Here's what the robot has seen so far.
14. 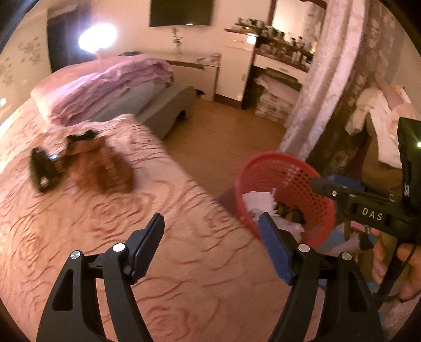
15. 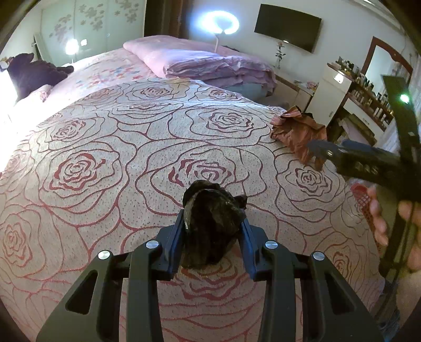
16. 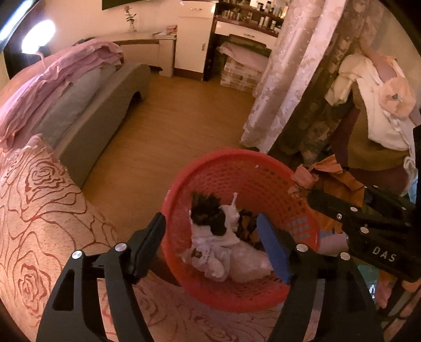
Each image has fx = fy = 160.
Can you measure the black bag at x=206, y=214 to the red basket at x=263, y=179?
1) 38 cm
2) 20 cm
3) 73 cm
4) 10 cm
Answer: 4
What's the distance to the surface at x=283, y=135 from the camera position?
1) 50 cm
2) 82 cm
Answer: 2
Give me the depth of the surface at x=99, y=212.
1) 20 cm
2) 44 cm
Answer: 1
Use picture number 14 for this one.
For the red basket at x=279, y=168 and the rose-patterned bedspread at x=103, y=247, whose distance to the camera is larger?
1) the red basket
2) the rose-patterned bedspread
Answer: 1
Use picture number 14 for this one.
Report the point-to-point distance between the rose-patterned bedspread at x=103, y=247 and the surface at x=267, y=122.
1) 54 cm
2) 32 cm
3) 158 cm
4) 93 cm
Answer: 3
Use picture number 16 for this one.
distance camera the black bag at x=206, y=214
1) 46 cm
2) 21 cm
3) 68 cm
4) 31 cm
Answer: 2
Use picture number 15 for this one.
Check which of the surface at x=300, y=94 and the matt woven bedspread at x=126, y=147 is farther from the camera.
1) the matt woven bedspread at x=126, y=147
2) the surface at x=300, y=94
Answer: 2
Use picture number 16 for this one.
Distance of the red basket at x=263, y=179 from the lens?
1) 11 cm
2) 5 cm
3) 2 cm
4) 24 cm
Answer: 4
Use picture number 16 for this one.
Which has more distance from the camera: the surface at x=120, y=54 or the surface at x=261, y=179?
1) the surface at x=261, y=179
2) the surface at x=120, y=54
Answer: 2
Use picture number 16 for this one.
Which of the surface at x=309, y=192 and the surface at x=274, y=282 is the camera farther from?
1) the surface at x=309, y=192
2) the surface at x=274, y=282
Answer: 2
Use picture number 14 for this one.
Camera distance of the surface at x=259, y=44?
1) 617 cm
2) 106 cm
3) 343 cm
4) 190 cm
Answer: 2
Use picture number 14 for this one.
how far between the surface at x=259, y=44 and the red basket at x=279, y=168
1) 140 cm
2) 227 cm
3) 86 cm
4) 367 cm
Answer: 1
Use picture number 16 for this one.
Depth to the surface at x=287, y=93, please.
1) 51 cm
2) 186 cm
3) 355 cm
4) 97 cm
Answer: 1
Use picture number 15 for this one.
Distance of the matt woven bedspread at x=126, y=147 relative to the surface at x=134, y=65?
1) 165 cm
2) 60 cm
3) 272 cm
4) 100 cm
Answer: 4
